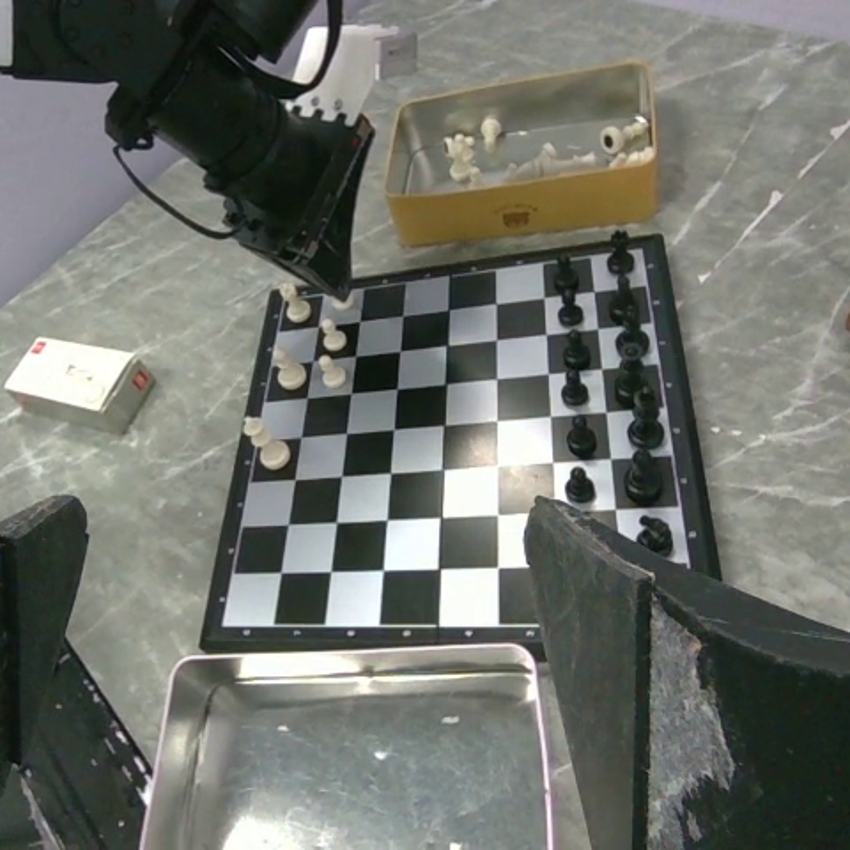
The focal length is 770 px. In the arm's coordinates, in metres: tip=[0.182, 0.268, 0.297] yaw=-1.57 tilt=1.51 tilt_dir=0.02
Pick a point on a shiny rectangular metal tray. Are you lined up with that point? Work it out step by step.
Shiny rectangular metal tray: at (365, 762)
Going straight down, the gripper lands at: (503, 795)
Offset right in the picture: about -0.069 m
Offset up in the picture: about 0.019 m
Picture right, in the arm's axes = (cos(yaw), sin(yaw)) = (cos(-1.57), sin(-1.57)) = (0.001, -1.000)
Picture up, in the arm's axes = (-sin(yaw), cos(yaw)) = (1.000, 0.001)
Move = offset right * picture right + offset up * picture up = -0.069 * (0.001, -1.000) + 0.019 * (1.000, 0.001) = (0.019, 0.069) m
Target = tip + move = (0.182, 0.268) + (0.019, 0.069) = (0.201, 0.337) m
Length of the move = sqrt(0.019^2 + 0.069^2) = 0.072 m
Lined up (within 0.02 m)? 0.072 >= 0.02, so no
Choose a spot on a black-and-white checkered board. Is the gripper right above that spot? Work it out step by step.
Black-and-white checkered board: at (454, 443)
Going straight down, the gripper lands at: (503, 795)
Offset right in the picture: about -0.003 m
Offset up in the picture: about 0.193 m
Picture right, in the arm's axes = (cos(yaw), sin(yaw)) = (cos(-1.57), sin(-1.57)) = (0.001, -1.000)
Picture up, in the arm's axes = (-sin(yaw), cos(yaw)) = (1.000, 0.001)
Move = offset right * picture right + offset up * picture up = -0.003 * (0.001, -1.000) + 0.193 * (1.000, 0.001) = (0.193, 0.003) m
Target = tip + move = (0.182, 0.268) + (0.193, 0.003) = (0.375, 0.271) m
Length of the move = sqrt(0.193^2 + 0.003^2) = 0.193 m
Lined up (within 0.02 m)? 0.193 >= 0.02, so no
